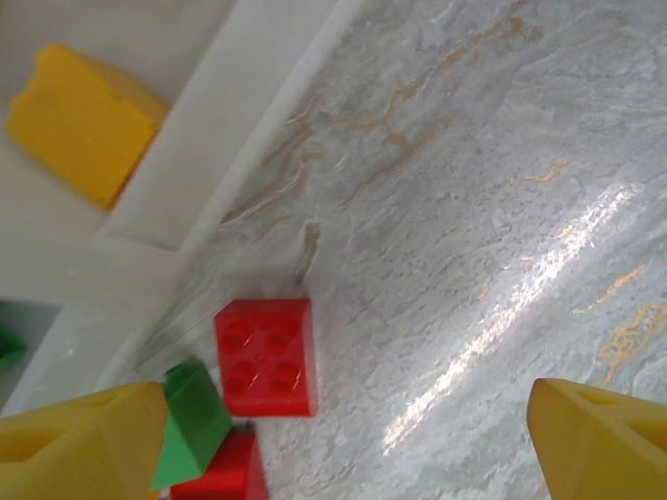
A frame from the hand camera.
**Would a person carrying the orange-yellow brick at [84, 117] over to the small red lego at [265, 335] have to move it toward the right or the left side of the photo?
Options: right | left**
right

**To avoid a collision with the green curved brick at [198, 426], should the gripper sidestep left or right?
Options: right | left**
right

**Which way in the image, up or down, should the robot move the green curved brick at [198, 426] to put it at the orange-yellow brick at [84, 117]?
Options: down | up**
up

